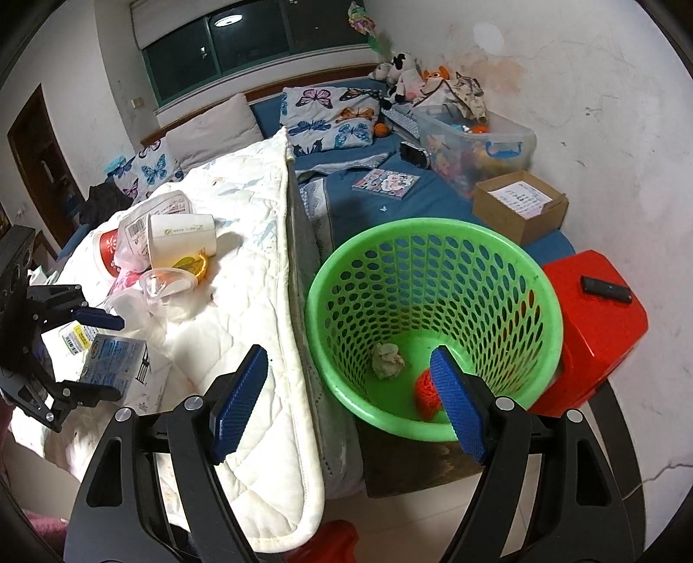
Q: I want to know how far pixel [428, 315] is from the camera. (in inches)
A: 17.5 in
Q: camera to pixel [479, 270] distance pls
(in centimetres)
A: 33.9 cm
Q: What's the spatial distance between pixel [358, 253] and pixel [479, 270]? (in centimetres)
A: 17.0 cm
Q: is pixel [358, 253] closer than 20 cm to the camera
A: No
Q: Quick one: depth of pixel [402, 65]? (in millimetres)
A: 1119 mm
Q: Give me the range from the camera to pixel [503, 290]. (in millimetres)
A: 311 mm
